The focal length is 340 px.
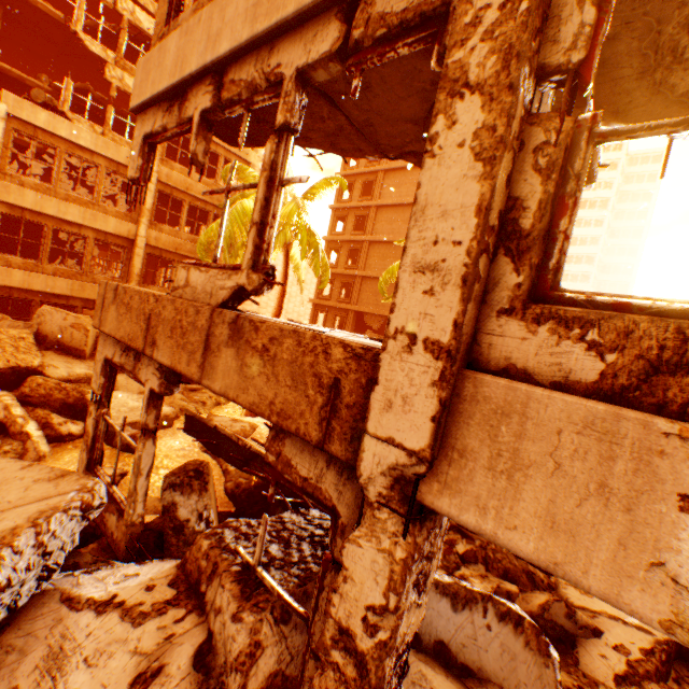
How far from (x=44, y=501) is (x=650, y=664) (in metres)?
6.62

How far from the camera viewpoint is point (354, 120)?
14.2ft

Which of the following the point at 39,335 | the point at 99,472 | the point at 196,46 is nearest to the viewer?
the point at 196,46

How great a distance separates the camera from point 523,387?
1446 mm

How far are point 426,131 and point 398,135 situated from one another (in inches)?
16.3

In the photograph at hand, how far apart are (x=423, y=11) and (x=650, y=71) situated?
6.30 feet

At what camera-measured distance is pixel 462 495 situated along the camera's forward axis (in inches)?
61.3

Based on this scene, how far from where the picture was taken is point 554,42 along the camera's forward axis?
1.57 meters

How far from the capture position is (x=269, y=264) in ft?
9.48

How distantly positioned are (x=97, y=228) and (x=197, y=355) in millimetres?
15641

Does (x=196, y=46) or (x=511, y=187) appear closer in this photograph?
(x=511, y=187)

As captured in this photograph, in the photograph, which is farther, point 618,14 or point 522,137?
point 618,14

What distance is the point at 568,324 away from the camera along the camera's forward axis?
1.45 meters

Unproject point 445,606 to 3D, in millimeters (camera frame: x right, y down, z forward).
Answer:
(1058, 2755, 3621)

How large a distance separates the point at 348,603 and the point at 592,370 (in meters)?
1.63

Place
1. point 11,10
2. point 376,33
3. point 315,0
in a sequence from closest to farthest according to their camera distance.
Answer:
point 376,33 → point 315,0 → point 11,10

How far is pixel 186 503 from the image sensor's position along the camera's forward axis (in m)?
4.32

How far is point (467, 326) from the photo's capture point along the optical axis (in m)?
1.61

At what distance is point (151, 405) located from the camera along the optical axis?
3855 mm

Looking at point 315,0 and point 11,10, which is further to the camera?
point 11,10

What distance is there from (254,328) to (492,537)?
6.45 feet

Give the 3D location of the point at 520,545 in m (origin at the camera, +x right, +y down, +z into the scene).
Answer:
(0.72, 0.82, 1.40)

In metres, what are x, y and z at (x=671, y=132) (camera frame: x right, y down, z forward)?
(1.31, -0.85, 1.38)
